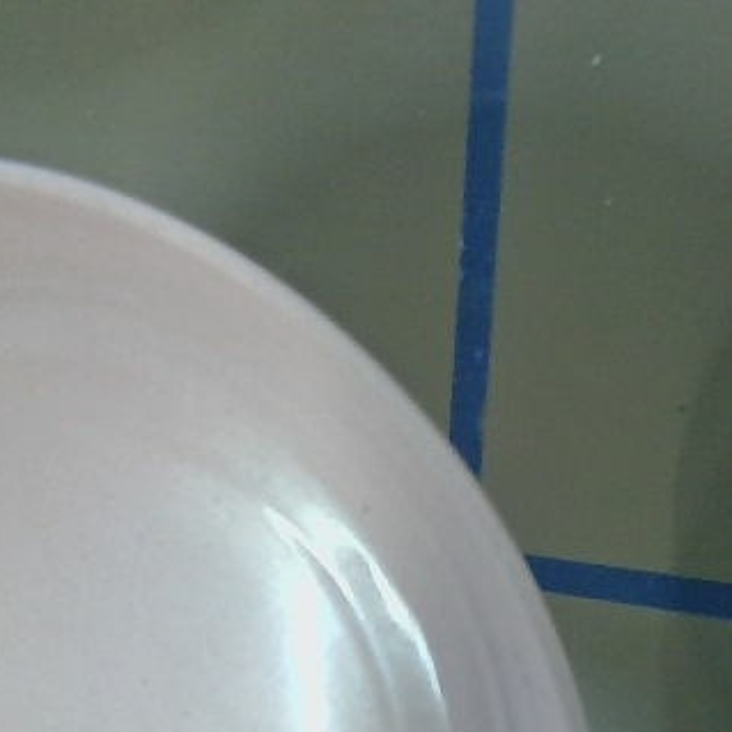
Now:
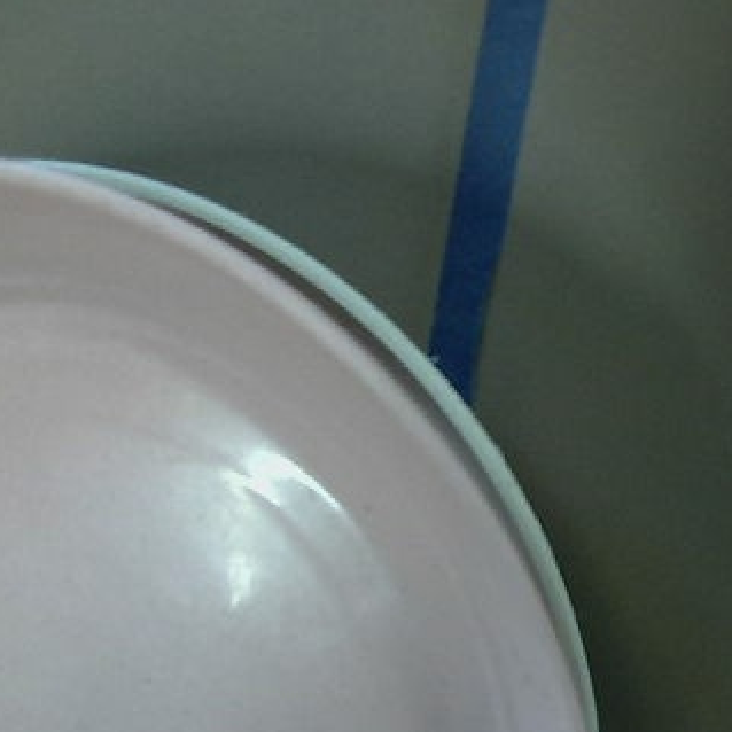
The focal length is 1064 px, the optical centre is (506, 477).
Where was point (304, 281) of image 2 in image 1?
moved
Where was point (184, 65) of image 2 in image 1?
out of view
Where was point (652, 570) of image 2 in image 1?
out of view
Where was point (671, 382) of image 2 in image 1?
out of view
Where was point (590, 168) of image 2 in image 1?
out of view
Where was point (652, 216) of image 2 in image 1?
out of view
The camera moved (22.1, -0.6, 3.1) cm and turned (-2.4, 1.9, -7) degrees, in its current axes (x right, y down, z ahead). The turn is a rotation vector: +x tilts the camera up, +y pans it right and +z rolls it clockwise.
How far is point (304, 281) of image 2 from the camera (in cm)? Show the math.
Match in image 1: it moved, so can't triangulate
Depth by eye ≈ 16.3 cm
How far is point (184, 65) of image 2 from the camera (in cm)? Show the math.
Match in image 1: out of view, so can't triangulate
Depth by eye ≈ 18.9 cm
